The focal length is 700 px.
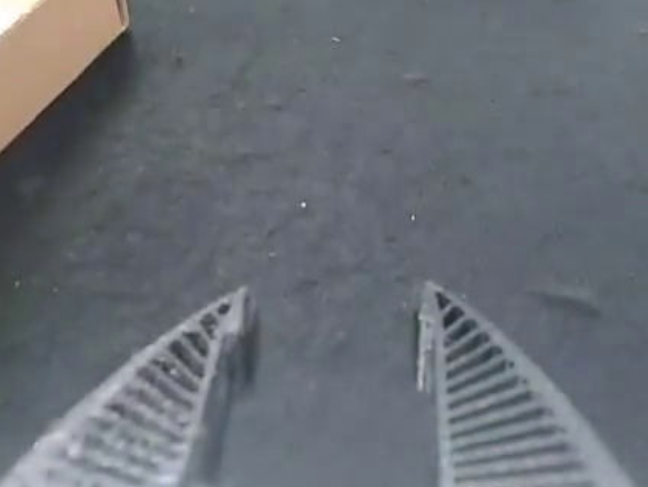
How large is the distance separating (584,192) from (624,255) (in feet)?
0.101

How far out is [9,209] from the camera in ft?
0.918

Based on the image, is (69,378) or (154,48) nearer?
(69,378)

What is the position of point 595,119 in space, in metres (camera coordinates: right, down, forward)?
(0.123, -0.057, 0.316)

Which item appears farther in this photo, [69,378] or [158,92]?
[158,92]

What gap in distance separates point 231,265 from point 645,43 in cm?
23.0

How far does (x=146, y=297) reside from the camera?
0.266 meters

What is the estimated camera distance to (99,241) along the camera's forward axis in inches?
10.85

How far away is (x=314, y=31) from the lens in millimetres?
329

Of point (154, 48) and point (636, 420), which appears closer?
point (636, 420)

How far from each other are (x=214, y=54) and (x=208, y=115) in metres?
0.035

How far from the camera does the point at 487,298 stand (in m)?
0.274

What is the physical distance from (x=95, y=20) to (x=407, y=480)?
9.02 inches

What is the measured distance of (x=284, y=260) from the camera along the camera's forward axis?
10.86 inches

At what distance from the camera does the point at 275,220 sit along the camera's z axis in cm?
28.4

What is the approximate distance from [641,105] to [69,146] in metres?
0.257

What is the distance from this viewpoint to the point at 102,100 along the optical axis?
0.305 m

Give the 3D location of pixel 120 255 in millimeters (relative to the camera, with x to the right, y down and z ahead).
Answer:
(-80, 5, 274)

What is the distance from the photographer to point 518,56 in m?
0.330

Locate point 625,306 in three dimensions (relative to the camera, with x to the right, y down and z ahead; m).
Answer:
(0.118, 0.024, 0.278)

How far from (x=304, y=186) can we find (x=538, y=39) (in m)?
0.143
